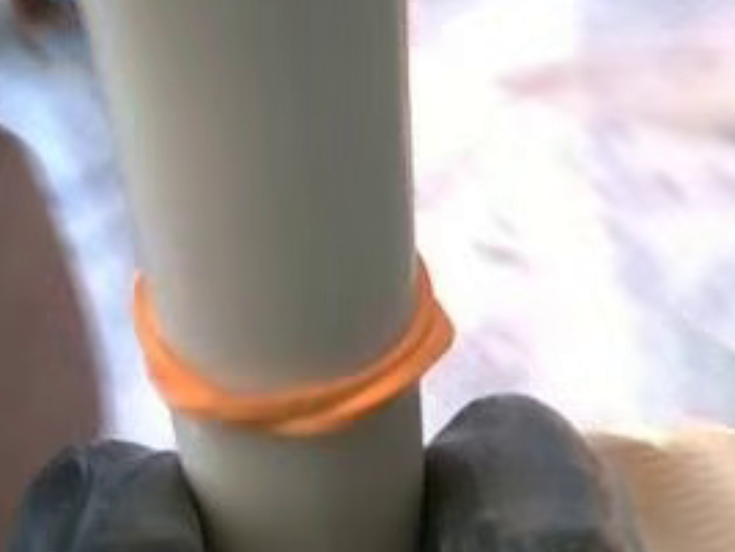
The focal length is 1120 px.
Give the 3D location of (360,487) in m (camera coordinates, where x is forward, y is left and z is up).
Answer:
(0.082, 0.000, -0.016)

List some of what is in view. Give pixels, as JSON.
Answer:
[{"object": "orange rubber band", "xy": [292, 410]}]

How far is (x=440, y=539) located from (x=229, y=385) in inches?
0.74

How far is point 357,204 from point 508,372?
50.55 inches

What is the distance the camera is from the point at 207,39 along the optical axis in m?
0.069

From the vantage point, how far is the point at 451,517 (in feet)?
0.252

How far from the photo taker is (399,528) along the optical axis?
8.4 centimetres

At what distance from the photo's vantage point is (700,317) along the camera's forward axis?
133.2 centimetres

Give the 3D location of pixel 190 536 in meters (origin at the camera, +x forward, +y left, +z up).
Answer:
(0.083, 0.013, -0.020)

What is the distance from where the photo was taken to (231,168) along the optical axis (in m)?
0.073

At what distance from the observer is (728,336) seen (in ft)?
4.239

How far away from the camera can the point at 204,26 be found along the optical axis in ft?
0.223

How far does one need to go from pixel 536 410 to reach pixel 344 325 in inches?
1.27

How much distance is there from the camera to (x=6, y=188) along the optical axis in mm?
1045
